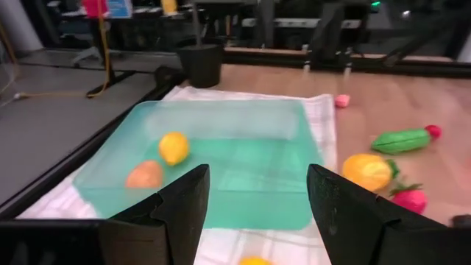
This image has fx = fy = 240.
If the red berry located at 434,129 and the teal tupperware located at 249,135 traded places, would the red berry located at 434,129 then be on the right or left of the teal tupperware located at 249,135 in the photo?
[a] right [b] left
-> b
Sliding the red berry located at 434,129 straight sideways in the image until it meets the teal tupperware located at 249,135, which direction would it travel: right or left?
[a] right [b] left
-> b
